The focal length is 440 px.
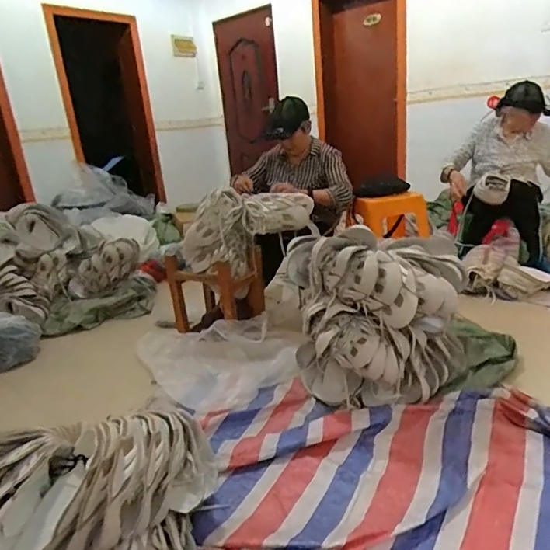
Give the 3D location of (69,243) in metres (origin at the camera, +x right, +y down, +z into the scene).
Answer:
(-1.006, -0.154, 2.150)

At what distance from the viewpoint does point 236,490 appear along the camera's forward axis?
1.047 metres

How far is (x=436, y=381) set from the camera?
4.140ft

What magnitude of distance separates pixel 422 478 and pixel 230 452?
1.528ft

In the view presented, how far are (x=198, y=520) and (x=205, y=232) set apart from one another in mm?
923

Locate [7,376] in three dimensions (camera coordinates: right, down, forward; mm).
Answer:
(-1038, 393, 1702)

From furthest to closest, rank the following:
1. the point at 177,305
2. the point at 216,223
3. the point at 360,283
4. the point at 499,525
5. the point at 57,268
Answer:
1. the point at 57,268
2. the point at 177,305
3. the point at 216,223
4. the point at 360,283
5. the point at 499,525

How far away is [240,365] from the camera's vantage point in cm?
147.9

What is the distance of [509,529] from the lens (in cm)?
87.8

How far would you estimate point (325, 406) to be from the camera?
1327 mm

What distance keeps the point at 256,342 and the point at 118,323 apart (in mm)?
802

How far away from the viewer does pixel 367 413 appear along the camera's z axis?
1.180 meters

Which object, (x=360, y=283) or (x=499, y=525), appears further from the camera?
(x=360, y=283)

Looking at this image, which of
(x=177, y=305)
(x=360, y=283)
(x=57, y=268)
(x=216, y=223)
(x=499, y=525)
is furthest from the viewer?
(x=57, y=268)

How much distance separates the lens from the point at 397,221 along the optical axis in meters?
2.143

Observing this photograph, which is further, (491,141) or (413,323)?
(491,141)

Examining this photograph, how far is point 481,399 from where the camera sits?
3.967ft

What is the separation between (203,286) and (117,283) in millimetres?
675

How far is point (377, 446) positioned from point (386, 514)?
18.2 cm

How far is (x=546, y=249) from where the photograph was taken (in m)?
2.103

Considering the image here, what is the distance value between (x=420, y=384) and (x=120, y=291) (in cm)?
143.4

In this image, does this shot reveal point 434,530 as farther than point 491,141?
No

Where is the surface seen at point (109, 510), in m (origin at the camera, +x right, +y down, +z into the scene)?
(-0.281, 0.402, 0.748)
